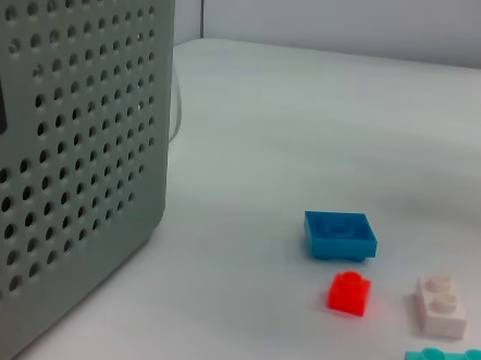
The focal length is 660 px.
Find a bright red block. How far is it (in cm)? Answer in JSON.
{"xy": [349, 290], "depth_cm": 28.9}
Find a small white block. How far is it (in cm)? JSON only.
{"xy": [439, 303], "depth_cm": 27.8}
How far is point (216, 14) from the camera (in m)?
0.850
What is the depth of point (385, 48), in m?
0.781
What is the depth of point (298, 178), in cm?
43.0
